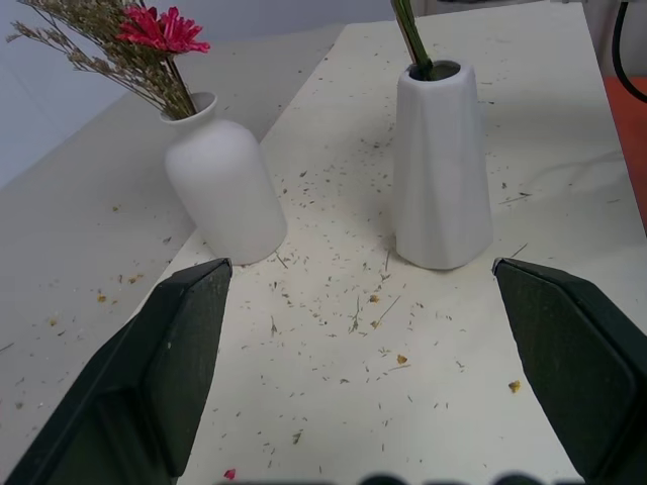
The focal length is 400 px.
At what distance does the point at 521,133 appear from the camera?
404mm

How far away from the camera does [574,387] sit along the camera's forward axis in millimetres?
73

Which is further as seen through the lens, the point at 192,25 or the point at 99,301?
the point at 99,301

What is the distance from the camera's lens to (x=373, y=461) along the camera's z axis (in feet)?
0.74

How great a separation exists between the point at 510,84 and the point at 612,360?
500 mm

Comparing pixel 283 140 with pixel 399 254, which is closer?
pixel 399 254

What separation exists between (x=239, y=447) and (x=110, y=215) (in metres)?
0.33

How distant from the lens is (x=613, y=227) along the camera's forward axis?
0.30 m

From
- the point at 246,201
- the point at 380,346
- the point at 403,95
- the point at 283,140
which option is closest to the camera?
the point at 403,95

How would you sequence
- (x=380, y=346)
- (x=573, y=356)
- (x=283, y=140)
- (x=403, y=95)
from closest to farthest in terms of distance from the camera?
(x=573, y=356)
(x=403, y=95)
(x=380, y=346)
(x=283, y=140)

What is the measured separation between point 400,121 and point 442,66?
4.0 centimetres

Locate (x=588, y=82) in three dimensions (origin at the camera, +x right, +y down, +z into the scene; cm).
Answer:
(29.9, -18.2, 44.4)

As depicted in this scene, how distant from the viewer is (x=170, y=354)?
0.221 feet

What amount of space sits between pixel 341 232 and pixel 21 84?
0.56 m

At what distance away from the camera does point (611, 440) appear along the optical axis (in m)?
0.06

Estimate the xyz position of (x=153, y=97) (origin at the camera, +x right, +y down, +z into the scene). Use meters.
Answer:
(-0.121, -0.104, 0.282)

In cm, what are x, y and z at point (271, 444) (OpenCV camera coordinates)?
(-3.2, 12.4, 24.5)

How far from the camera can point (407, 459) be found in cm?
22.2

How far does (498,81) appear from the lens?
1.602 ft

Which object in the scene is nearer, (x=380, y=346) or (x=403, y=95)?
(x=403, y=95)

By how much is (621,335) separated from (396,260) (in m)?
0.26

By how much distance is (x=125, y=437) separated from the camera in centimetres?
6.0
